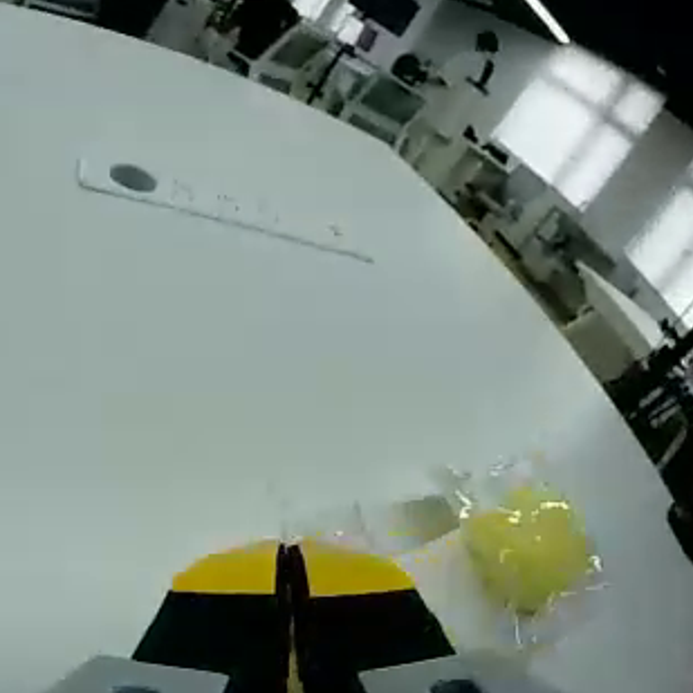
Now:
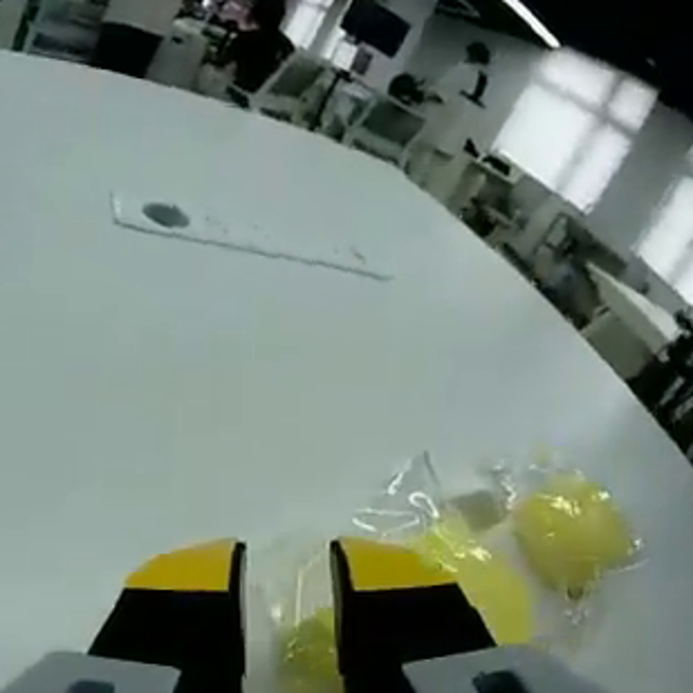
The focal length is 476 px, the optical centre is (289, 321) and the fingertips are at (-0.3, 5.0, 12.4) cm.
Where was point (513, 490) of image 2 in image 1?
[470, 499]
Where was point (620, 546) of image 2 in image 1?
[577, 567]
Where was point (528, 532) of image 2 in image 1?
[481, 546]
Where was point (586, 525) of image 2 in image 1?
[544, 544]
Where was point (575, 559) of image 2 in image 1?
[529, 578]
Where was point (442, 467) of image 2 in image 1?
[396, 469]
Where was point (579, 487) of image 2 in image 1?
[541, 502]
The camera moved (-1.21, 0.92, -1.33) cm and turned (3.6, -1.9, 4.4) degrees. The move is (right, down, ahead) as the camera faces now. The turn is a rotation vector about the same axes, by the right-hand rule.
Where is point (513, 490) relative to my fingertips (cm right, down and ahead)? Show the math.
Same point in image 1: (470, 499)
Lens distortion: too large to triangulate
Depth by eye ≈ 28.9 cm
Right of the camera ≈ 15.6 cm
Down from the camera ≈ 11.7 cm
From the fingertips = (right, down, depth) − fingertips = (15.6, 11.7, 28.9) − (-0.3, 5.0, 12.4) = (15.9, 6.7, 16.5) cm
Between the fingers? no
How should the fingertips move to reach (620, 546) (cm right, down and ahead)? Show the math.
Same point in image 1: (577, 567)
Lens distortion: too large to triangulate
Depth by eye ≈ 22.3 cm
Right of the camera ≈ 21.0 cm
Down from the camera ≈ 14.3 cm
From the fingertips = (right, down, depth) − fingertips = (21.0, 14.3, 22.3) − (-0.3, 5.0, 12.4) = (21.3, 9.3, 9.9) cm
Between the fingers? no
